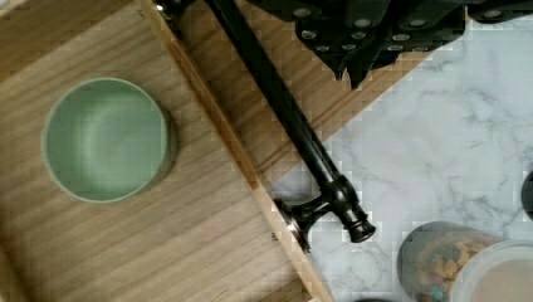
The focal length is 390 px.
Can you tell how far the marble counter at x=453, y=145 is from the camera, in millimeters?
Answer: 418 millimeters
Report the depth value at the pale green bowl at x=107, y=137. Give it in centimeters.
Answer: 39.2 centimeters
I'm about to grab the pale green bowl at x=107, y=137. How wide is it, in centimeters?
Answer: 12.0 centimeters
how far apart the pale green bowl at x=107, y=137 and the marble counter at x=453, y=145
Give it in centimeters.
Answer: 36.1 centimeters
